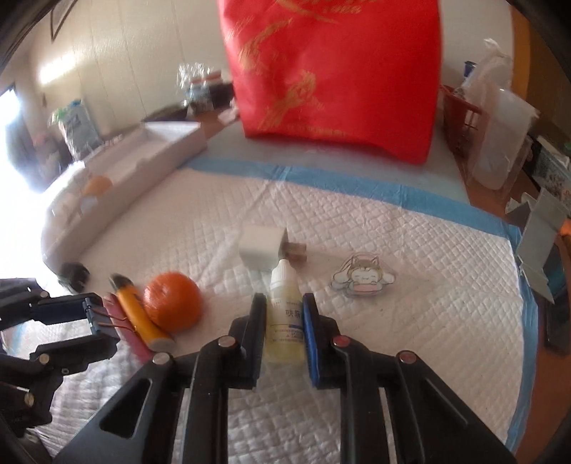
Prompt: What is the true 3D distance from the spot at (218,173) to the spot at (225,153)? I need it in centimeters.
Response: 5.4

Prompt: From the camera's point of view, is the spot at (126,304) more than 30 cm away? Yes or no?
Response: no

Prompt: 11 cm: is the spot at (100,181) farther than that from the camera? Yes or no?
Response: yes

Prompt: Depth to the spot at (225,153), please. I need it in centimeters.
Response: 28.8

